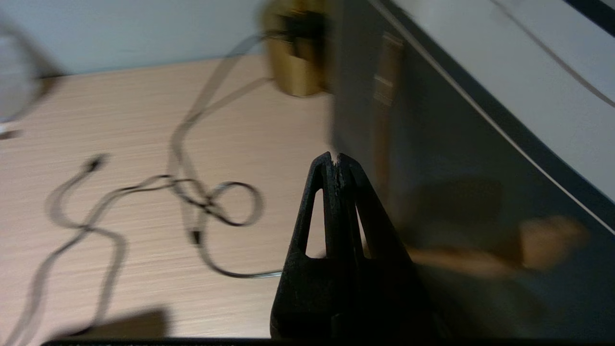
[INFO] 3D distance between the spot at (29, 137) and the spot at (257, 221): 39.2 centimeters.
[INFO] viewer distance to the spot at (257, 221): 39.0 centimeters.
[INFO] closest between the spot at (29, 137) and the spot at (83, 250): The spot at (83, 250).
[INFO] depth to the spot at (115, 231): 39.2 centimeters.
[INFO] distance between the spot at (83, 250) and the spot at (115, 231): 4.1 centimeters.
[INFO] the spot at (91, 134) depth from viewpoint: 46.8 centimeters.
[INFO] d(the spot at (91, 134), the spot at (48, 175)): 7.9 centimeters.
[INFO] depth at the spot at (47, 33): 46.6 centimeters.
